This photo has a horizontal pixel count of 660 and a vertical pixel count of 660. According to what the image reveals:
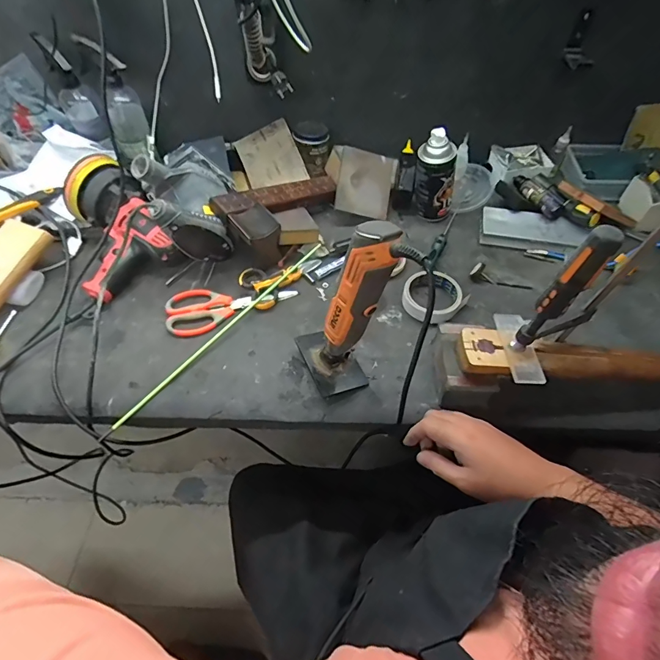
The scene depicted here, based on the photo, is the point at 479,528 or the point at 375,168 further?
the point at 375,168

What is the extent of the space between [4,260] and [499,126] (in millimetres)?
1114

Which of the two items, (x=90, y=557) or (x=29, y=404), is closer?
(x=29, y=404)

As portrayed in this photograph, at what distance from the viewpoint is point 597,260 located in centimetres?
36.7

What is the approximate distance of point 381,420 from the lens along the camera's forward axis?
539 millimetres

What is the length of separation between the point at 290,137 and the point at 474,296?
18.04 inches

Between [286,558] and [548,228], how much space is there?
0.680 meters

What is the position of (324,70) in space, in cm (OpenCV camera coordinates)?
(-1.0, -46.9, 72.9)

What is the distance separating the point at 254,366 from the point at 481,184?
0.562 m

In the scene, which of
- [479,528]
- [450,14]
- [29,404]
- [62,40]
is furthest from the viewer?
[450,14]

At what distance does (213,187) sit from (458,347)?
476mm

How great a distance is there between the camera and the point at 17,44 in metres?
0.701

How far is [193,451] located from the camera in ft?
4.045

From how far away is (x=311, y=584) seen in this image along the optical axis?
55.0 cm

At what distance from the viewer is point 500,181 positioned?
744 mm

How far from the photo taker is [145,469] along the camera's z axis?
1209 millimetres

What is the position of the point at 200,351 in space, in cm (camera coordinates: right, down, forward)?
(-19.3, 3.2, 60.1)

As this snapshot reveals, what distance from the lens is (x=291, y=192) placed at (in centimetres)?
71.8

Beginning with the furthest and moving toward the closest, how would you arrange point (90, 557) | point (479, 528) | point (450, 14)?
1. point (90, 557)
2. point (450, 14)
3. point (479, 528)

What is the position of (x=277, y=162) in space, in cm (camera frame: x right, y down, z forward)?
(-10.4, -33.2, 80.2)

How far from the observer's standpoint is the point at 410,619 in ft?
0.840

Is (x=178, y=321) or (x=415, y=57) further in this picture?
(x=415, y=57)

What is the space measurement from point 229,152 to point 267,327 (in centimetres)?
41.6
